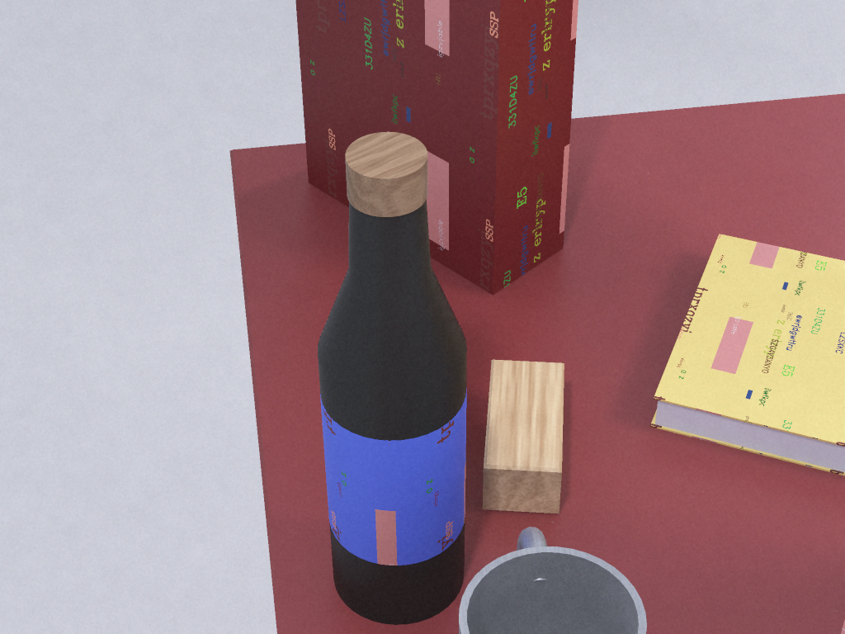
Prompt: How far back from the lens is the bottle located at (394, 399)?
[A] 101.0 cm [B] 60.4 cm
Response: [B]

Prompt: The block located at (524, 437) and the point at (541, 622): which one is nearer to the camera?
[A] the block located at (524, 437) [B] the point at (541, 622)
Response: [B]

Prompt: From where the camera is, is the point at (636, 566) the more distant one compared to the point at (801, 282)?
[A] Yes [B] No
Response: [B]

